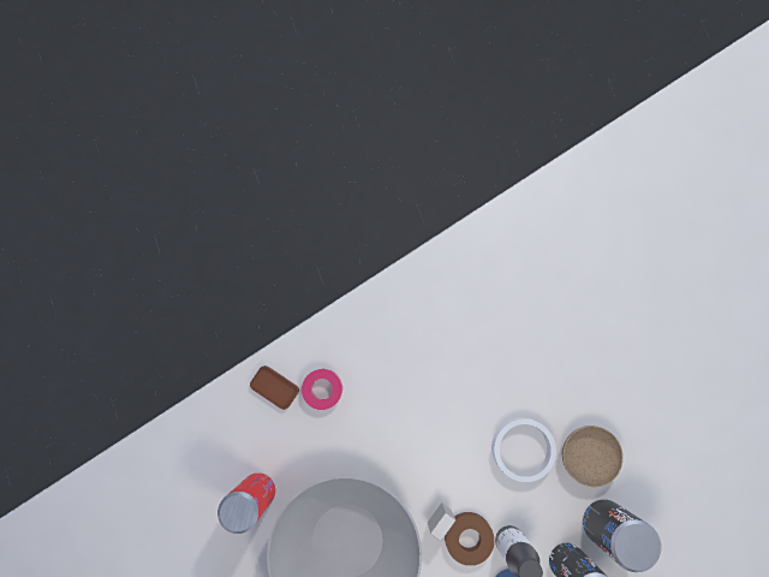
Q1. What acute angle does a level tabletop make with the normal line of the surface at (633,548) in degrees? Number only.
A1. 90

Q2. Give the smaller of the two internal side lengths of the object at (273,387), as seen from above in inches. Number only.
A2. 1.5

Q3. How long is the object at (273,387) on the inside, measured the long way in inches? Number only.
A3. 2.6

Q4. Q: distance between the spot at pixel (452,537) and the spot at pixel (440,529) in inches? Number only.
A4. 2.0

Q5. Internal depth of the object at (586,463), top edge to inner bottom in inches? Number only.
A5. 1.0

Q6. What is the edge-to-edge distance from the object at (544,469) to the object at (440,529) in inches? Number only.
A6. 3.7

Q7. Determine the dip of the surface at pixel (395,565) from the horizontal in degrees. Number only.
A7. 49

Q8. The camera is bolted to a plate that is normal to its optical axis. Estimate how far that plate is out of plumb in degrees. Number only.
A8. 84

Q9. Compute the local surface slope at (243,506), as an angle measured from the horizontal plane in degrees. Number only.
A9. 0

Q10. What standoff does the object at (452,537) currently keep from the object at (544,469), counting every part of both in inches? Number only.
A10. 2.8

